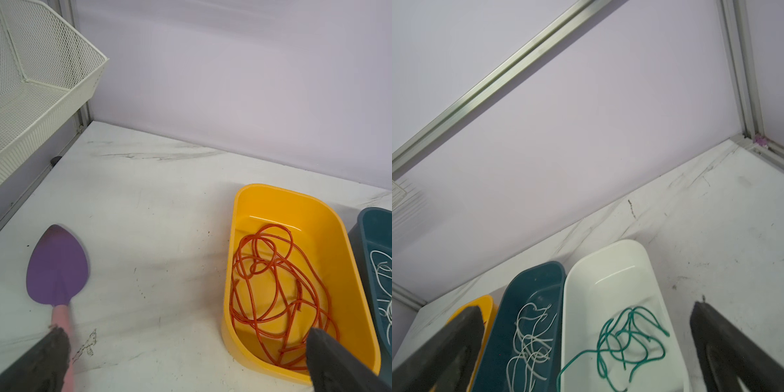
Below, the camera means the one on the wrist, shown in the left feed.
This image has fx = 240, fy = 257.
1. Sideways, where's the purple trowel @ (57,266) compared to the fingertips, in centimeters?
left by 17.0 centimeters
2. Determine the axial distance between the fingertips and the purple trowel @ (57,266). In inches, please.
approximately 7.3 inches
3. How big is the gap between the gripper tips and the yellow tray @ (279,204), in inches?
approximately 13.3 inches
